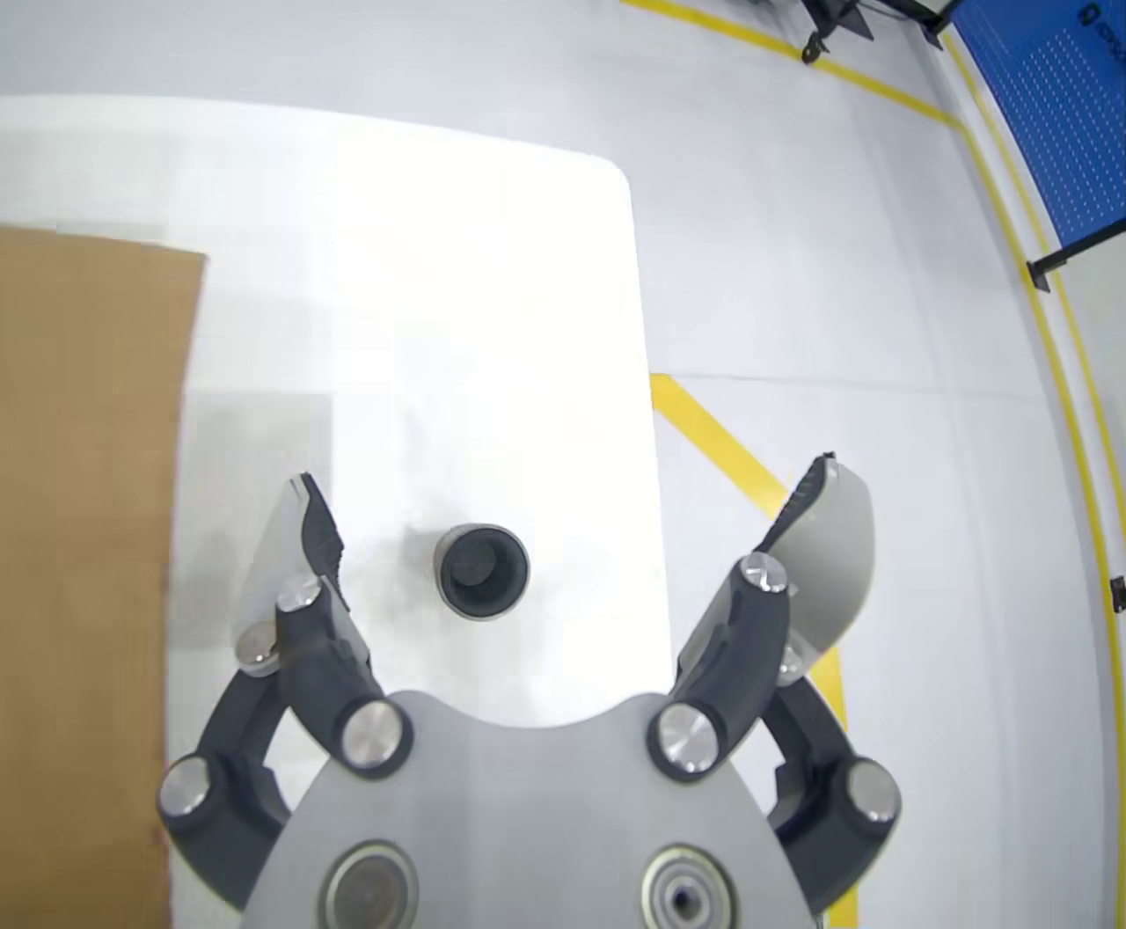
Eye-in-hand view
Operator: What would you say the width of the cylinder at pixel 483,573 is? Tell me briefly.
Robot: I'd put it at 5.1 cm.
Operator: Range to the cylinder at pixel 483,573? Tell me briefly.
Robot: 23.6 cm or so.
